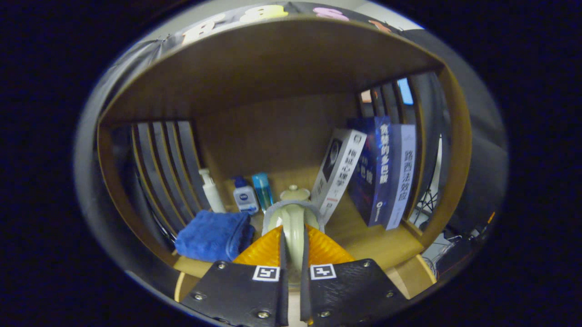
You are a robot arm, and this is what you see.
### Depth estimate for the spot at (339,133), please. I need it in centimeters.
33.1 cm

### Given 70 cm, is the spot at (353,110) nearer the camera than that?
yes

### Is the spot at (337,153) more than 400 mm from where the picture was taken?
no

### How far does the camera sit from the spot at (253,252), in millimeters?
87 mm

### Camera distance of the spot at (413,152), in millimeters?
191 mm

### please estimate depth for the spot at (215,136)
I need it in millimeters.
394 mm

